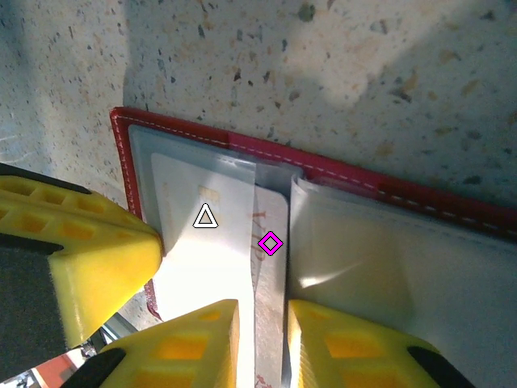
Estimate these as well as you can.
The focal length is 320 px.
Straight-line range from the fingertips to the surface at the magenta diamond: 24 mm.
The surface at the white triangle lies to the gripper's left.
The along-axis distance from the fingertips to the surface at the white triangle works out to 18 mm.
